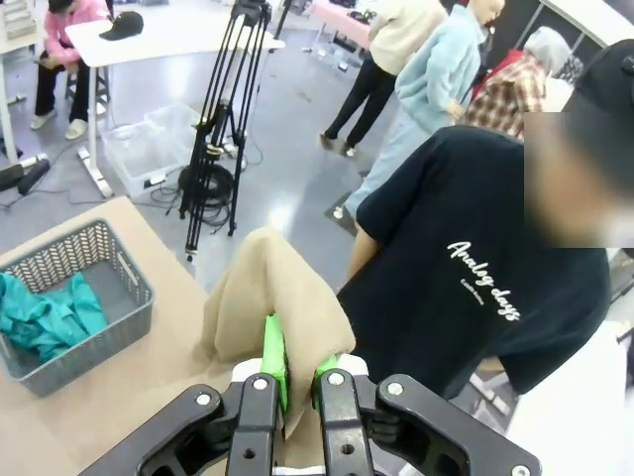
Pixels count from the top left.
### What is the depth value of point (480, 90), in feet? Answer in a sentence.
From the viewpoint of this photo, point (480, 90) is 5.9 feet away.

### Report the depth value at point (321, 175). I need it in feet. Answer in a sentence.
Relative to the camera, point (321, 175) sits at a depth of 8.8 feet.

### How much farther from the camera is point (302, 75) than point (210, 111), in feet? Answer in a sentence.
Seen from the camera, point (302, 75) lies further off than point (210, 111) by about 7.9 feet.

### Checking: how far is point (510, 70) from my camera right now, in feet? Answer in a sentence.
The camera is separated from point (510, 70) by 5.2 feet.

